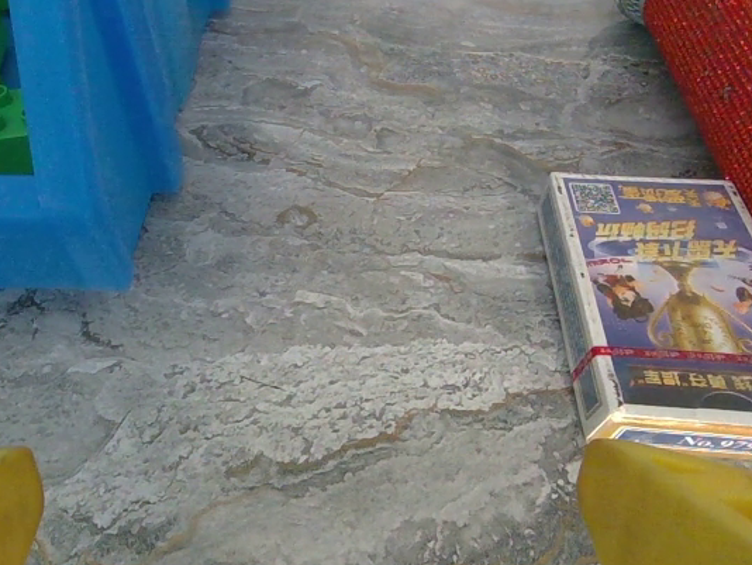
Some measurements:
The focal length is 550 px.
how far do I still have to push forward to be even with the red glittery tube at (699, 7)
I'd say 16.9 cm.
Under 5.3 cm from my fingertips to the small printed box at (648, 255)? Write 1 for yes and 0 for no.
0
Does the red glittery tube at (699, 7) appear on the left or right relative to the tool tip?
Right, that's it.
